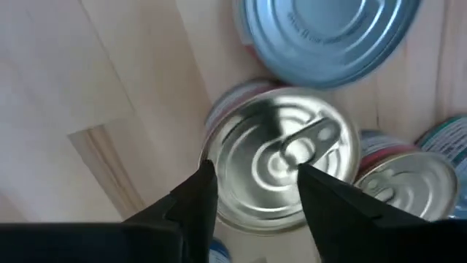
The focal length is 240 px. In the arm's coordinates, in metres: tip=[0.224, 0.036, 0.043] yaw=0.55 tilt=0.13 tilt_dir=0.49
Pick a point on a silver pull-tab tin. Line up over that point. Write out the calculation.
Silver pull-tab tin: at (281, 161)
Going straight down, the gripper lands at: (253, 161)
Gap right in the picture ≈ 0.015 m
Gap up in the picture ≈ -0.001 m
Picture right, in the arm's axes = (cos(yaw), sin(yaw)) = (cos(0.55), sin(0.55)) = (0.853, 0.523)
Picture up, in the arm's axes = (-sin(yaw), cos(yaw)) = (-0.523, 0.853)
Move = gap right × picture right + gap up × picture up = 0.015 × (0.853, 0.523) + (-0.001) × (-0.523, 0.853) = (0.013, 0.007) m
Target = tip + move = (0.224, 0.036) + (0.013, 0.007) = (0.237, 0.043) m
Length of the move = √(0.013² + 0.007²) = 0.015 m
Lined up before moving (within 0.02 m)? 0.015 < 0.02, so yes
